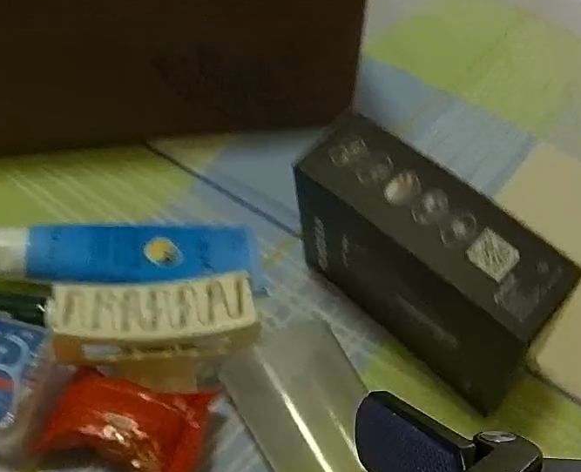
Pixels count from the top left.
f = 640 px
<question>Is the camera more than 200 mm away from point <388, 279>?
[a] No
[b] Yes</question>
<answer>[b]</answer>
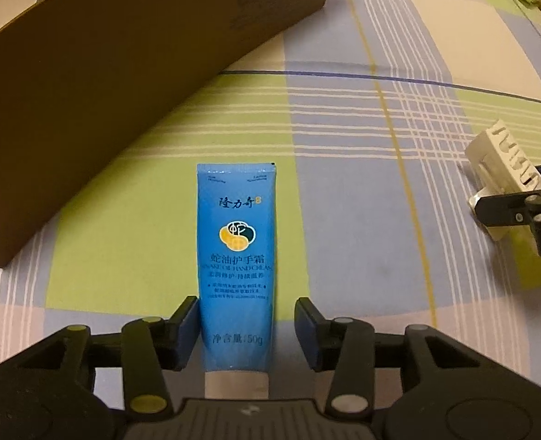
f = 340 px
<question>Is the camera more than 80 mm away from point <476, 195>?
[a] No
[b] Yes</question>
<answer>[b]</answer>
